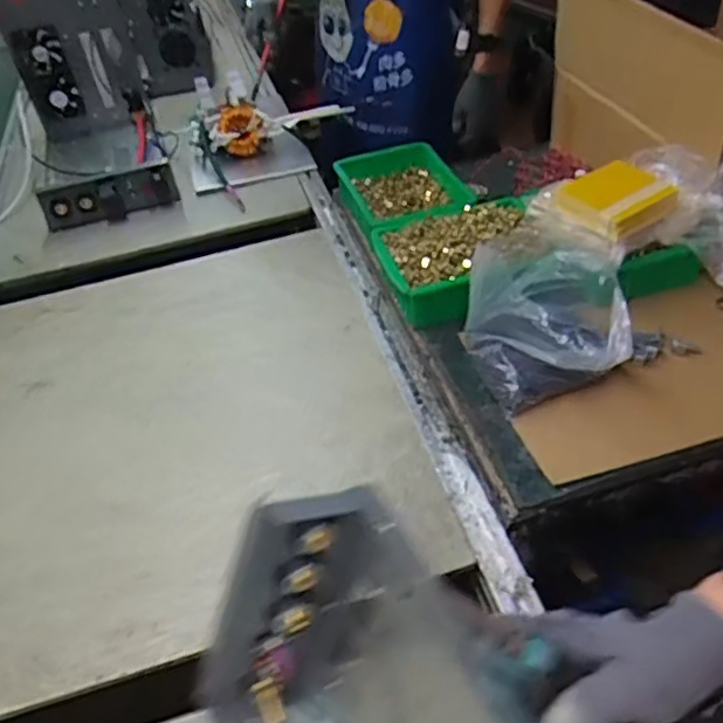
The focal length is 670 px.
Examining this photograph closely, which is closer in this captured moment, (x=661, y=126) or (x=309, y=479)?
(x=309, y=479)

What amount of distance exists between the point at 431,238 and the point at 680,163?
0.349 meters

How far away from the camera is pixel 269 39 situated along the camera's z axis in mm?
1440

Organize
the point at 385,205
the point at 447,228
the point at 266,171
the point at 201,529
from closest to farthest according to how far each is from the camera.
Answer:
the point at 201,529 < the point at 447,228 < the point at 385,205 < the point at 266,171

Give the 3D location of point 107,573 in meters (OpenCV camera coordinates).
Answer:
(-0.277, 0.231, 0.730)

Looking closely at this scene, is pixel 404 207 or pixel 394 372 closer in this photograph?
pixel 394 372

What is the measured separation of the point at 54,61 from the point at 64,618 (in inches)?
52.24

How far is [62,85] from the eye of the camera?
1.568 m

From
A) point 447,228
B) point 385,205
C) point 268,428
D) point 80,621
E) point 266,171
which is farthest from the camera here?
point 266,171

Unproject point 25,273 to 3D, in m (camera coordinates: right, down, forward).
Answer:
(-0.619, -0.162, 1.233)

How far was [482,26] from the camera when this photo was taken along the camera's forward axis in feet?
4.783

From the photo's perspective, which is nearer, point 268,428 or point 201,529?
point 201,529

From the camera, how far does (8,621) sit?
70.0cm

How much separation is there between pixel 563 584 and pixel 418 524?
1.382 ft

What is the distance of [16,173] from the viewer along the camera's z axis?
1494 millimetres

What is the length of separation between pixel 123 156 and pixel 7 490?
96.6 cm

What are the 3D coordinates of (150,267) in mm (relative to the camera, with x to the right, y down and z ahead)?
(-373, -166, 1183)

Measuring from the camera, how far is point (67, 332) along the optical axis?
3.450ft

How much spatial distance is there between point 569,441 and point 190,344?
1.837 ft

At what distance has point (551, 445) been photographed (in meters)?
0.752

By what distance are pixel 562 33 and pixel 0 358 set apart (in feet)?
3.589

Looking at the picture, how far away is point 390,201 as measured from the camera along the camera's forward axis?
1.205 meters

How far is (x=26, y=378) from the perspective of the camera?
0.982 m
